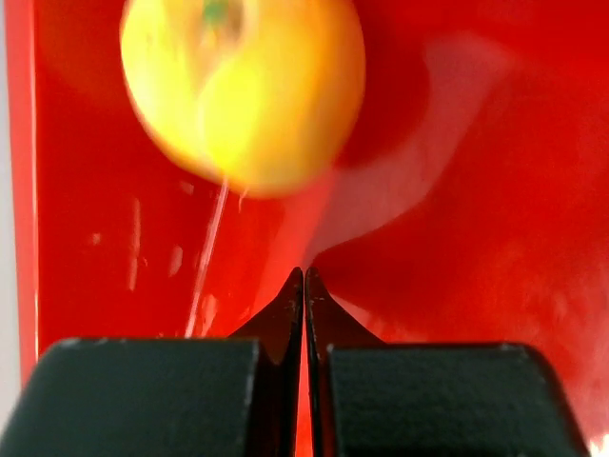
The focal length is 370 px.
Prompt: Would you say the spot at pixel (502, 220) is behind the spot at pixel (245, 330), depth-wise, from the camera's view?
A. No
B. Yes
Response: B. Yes

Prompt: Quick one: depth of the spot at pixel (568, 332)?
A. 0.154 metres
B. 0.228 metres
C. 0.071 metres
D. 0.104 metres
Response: D. 0.104 metres

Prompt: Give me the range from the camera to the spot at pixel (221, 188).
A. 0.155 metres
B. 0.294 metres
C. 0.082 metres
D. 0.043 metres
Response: A. 0.155 metres

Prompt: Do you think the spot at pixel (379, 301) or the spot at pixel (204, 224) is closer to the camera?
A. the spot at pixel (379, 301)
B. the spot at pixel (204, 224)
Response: A. the spot at pixel (379, 301)

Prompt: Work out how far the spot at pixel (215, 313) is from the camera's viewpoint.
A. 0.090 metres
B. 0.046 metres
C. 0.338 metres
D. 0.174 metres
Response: D. 0.174 metres

